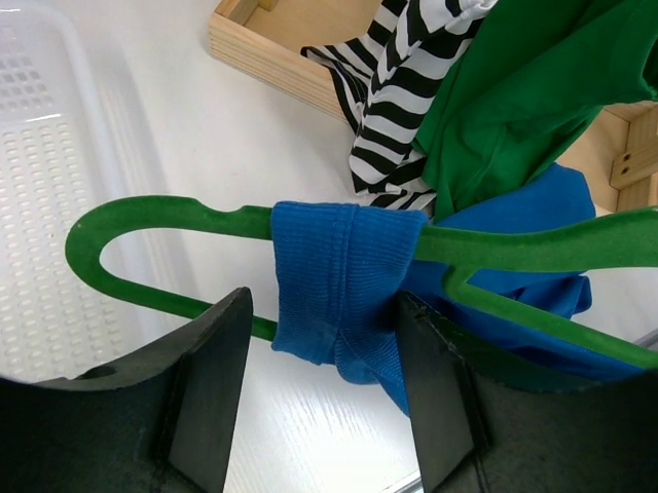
### How far away does the spot at (393, 144) sit from the point where this was shot?
(a) 108 mm
(b) 199 mm
(c) 367 mm
(d) 59 mm
c

### quick q: the spot at (243, 63) farther from cam than the spot at (481, 84)?
(a) No
(b) Yes
b

### Say how much deeper the spot at (39, 77) sits than the spot at (248, 230).
(a) 152 mm
(b) 60 mm
(c) 95 mm
(d) 241 mm
d

